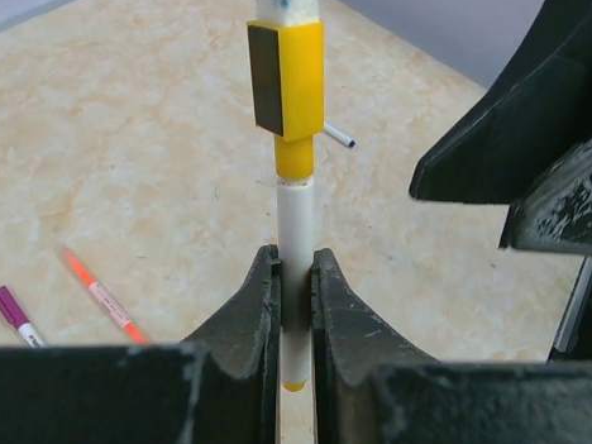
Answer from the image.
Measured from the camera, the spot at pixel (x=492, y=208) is 0.58 m away.
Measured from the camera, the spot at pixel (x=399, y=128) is 0.63 m away.
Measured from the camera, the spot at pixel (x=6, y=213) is 0.45 m away.
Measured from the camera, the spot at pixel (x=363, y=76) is 0.67 m away.
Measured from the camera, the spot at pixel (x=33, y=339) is 0.39 m away.
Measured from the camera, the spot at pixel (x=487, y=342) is 0.48 m away.
